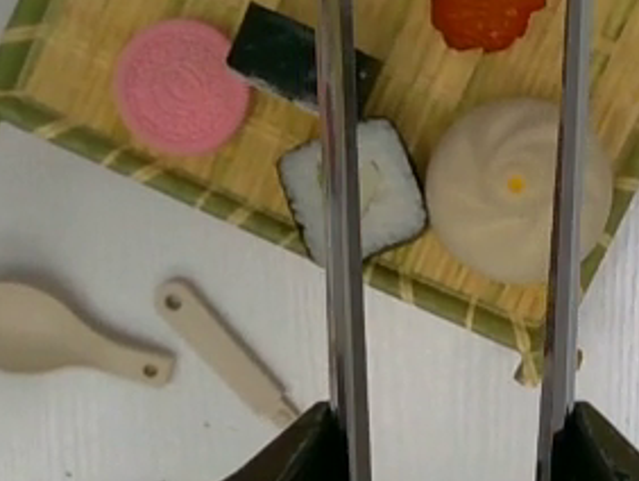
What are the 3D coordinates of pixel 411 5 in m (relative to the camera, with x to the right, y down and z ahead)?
(0.031, -0.078, 0.300)

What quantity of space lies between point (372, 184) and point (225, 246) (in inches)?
2.69

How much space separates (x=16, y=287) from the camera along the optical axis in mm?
331

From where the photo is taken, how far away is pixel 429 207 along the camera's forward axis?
0.28 meters

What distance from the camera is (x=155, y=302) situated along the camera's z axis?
1.085ft

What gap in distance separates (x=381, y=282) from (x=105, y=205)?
0.339ft

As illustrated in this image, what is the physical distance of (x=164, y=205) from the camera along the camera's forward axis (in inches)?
12.94

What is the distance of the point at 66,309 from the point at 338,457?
8.81 inches

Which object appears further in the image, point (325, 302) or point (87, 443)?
point (87, 443)

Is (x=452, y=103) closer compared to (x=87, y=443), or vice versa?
(x=452, y=103)

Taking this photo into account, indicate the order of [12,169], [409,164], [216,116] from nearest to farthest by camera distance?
[409,164]
[216,116]
[12,169]

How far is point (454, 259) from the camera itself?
0.30 metres

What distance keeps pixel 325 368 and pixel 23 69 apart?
141 mm

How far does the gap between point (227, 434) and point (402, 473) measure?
2.61 inches

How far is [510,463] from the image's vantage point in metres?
0.32

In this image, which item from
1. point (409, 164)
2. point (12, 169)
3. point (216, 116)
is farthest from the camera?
point (12, 169)

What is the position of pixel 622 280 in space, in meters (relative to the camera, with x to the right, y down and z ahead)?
(0.106, 0.014, 0.302)

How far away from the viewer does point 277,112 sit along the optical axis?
0.31 m

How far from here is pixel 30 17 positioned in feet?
1.02

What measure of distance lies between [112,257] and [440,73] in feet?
0.44

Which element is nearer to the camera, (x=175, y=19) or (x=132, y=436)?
(x=175, y=19)

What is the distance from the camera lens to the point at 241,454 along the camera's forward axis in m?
0.34

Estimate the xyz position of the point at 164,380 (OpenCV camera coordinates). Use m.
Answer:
(-0.055, 0.051, 0.333)
